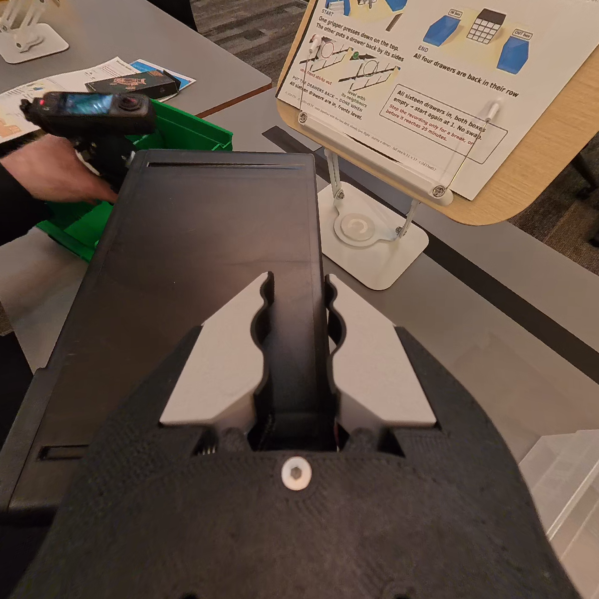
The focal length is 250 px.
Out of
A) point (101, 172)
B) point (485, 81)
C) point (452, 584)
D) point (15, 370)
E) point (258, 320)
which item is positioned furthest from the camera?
point (15, 370)

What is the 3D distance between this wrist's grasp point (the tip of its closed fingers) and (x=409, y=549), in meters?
0.126

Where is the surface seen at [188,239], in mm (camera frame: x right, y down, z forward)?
(-79, -43, 179)

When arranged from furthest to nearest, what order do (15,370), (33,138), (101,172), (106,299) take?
(33,138) → (15,370) → (101,172) → (106,299)

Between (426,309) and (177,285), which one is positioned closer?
(177,285)

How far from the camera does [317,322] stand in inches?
6.03

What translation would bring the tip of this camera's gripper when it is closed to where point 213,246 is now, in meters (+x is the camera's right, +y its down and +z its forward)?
(-0.061, -0.022, 0.025)

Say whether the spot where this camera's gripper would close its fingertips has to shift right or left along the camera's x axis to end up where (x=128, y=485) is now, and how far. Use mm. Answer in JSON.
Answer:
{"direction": "left", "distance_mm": 35}

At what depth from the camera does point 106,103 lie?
0.282 m

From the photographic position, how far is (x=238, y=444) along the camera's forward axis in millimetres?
57

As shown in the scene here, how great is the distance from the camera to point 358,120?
30.0 centimetres

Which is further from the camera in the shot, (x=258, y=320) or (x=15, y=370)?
(x=15, y=370)

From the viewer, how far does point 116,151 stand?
335mm

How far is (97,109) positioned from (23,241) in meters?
0.324

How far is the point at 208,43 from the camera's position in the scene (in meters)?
0.782

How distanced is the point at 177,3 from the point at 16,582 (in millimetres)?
1689

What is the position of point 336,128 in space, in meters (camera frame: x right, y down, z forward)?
(0.046, -0.211, 0.310)

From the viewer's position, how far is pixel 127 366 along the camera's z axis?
0.139m

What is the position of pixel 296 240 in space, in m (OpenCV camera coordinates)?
(-0.002, -0.043, 0.182)

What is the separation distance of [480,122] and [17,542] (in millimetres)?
654

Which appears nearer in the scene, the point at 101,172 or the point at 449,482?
the point at 449,482

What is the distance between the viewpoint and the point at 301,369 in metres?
0.139

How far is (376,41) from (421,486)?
15.97 inches

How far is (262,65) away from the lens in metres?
2.107

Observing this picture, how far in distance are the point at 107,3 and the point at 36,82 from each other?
22.91 inches

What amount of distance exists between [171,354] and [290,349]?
0.074 m

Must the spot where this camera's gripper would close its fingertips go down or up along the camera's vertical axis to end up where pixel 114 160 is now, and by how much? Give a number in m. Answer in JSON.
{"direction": "up", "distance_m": 0.168}
